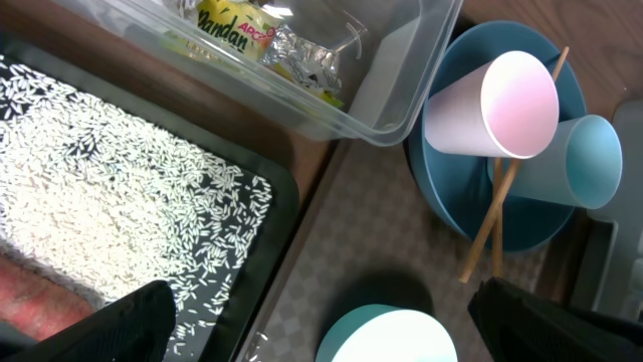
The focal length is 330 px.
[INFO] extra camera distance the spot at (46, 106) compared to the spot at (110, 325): 0.13 meters
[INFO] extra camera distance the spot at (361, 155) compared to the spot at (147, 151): 0.06 meters
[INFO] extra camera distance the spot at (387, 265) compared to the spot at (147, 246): 0.07 meters
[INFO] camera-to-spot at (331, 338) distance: 0.26 meters
